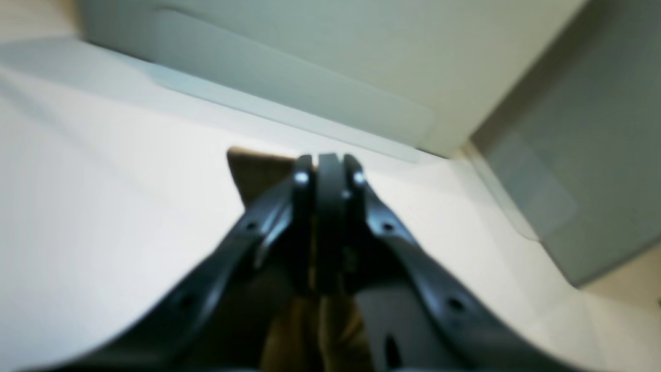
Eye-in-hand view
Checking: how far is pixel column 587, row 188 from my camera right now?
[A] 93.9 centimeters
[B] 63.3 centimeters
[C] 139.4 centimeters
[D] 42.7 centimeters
[B] 63.3 centimeters
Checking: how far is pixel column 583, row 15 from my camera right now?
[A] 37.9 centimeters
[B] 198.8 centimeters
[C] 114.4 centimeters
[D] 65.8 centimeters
[D] 65.8 centimeters
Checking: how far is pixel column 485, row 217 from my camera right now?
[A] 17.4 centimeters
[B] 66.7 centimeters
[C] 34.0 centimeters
[B] 66.7 centimeters
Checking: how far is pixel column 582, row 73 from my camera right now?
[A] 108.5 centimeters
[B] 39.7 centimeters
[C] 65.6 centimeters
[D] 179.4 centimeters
[C] 65.6 centimeters
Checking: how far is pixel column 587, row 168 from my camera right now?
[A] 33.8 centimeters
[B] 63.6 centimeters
[B] 63.6 centimeters
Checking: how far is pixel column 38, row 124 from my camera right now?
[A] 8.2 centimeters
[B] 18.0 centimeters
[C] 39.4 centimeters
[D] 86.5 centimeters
[C] 39.4 centimeters
